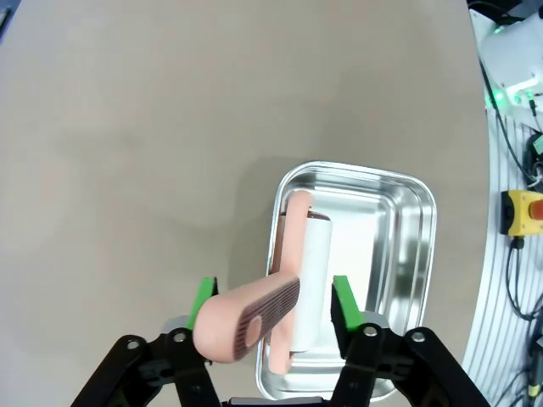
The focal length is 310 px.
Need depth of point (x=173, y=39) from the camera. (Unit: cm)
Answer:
25.4 centimetres
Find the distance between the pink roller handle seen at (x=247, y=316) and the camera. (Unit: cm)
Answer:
10.5 centimetres
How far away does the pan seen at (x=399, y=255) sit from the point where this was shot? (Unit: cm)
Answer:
25.5 centimetres
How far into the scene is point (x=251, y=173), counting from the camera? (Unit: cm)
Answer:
25.9 centimetres
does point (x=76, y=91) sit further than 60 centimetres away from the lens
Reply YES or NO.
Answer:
NO
